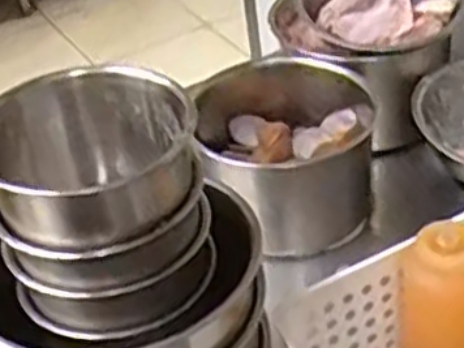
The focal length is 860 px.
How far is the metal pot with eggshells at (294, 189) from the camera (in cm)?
82.3
